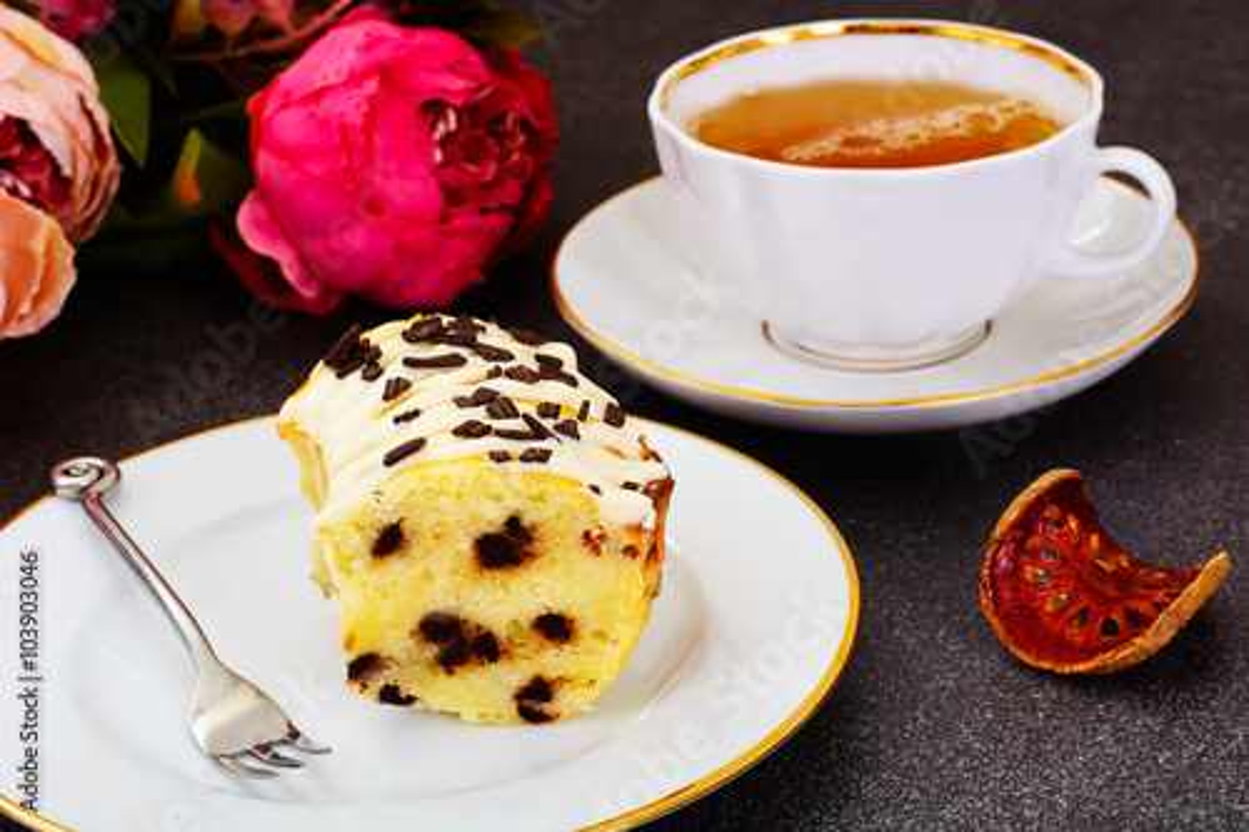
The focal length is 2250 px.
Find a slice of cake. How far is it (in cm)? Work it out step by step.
Location: (478, 515)
Endpoints: (378, 331), (578, 710)
Span in pixels = sqrt((578 - 378)^2 + (710 - 331)^2) = 429 px
True span: about 8.6 cm
Depth = focal length * true span / span in pixels = 2250 * 8.6 / 429 = 45.1 cm
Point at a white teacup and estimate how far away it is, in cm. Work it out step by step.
Location: (893, 221)
Endpoints: (673, 191), (1172, 201)
Span in pixels = sqrt((1172 - 673)^2 + (201 - 191)^2) = 499 px
True span: about 12.0 cm
Depth = focal length * true span / span in pixels = 2250 * 12.0 / 499 = 54.1 cm
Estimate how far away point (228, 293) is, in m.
0.639
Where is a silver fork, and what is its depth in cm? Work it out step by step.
Location: (216, 683)
Endpoints: (68, 460), (276, 775)
Span in pixels = sqrt((276 - 68)^2 + (775 - 460)^2) = 377 px
True span: about 7.4 cm
Depth = focal length * true span / span in pixels = 2250 * 7.4 / 377 = 44.2 cm
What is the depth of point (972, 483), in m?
0.526
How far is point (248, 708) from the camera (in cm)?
44.2
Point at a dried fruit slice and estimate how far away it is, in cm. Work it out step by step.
Location: (1080, 585)
Endpoints: (990, 545), (1180, 628)
Span in pixels = sqrt((1180 - 990)^2 + (628 - 545)^2) = 207 px
True span: about 4.3 cm
Depth = focal length * true span / span in pixels = 2250 * 4.3 / 207 = 46.7 cm
